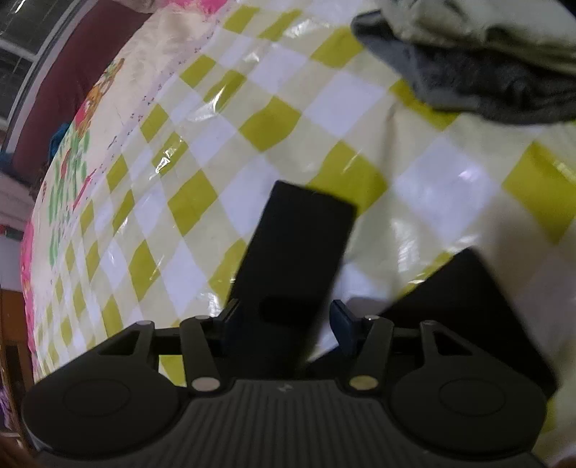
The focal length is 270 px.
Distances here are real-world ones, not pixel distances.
Operator: Distance between the point at x=223, y=19 and the point at x=90, y=213 please
A rough figure will do.
Robot: 41 cm
Operator: Which one's further back, the point at x=90, y=213 or the point at x=491, y=184?
Robot: the point at x=90, y=213
Operator: Compare the point at x=223, y=19 with the point at x=224, y=243: which one is closer to the camera?
Robot: the point at x=224, y=243
Operator: How far off is the point at x=303, y=21 from whoever took this picture? A rough figure will do.
Robot: 23 cm
Operator: how far apart the point at x=491, y=184 and the point at x=223, y=297
A rough figure will do.
Robot: 21 cm
Operator: The point at x=81, y=179 is how far from the camera? A rough figure will do.
Robot: 46 cm
Operator: In this photo, does the point at x=223, y=297 lie less than 50 cm from the point the shot was taken from?
Robot: yep
